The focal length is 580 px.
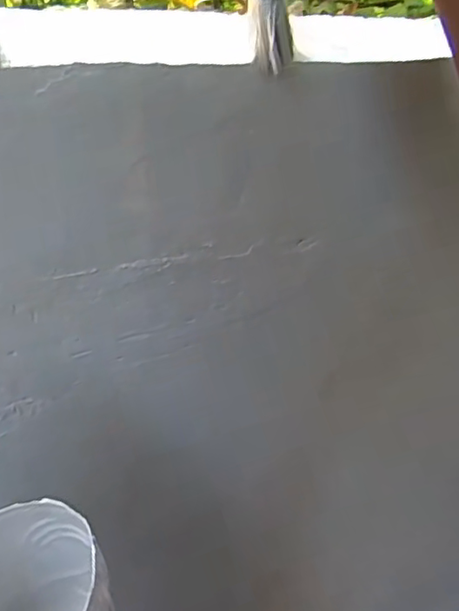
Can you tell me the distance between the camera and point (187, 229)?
0.403 m

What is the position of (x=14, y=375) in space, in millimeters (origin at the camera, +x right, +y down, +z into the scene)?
(-157, 46, 420)

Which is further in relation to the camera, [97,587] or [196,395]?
[196,395]

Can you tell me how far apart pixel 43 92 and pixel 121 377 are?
25.2 cm

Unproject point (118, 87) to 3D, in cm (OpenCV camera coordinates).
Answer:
(-6.4, -12.6, 30.9)

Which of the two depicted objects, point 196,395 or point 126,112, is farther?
point 196,395

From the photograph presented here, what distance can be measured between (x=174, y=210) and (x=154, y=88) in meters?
0.091

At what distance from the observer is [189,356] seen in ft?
1.642

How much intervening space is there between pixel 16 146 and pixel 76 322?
5.76 inches

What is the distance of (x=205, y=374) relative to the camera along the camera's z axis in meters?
0.530

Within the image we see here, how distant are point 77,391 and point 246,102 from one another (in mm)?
260

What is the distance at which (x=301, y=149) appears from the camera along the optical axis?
0.394m

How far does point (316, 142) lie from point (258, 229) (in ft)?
0.251

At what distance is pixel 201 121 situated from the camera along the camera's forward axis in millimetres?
351

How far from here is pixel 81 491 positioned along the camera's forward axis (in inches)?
22.13

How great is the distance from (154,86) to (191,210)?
97mm

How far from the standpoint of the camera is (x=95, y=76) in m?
0.301

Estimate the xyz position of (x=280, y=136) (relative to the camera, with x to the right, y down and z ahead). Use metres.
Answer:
(0.034, -0.119, 0.383)

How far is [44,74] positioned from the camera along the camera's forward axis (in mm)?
290

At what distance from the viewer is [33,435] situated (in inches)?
18.55
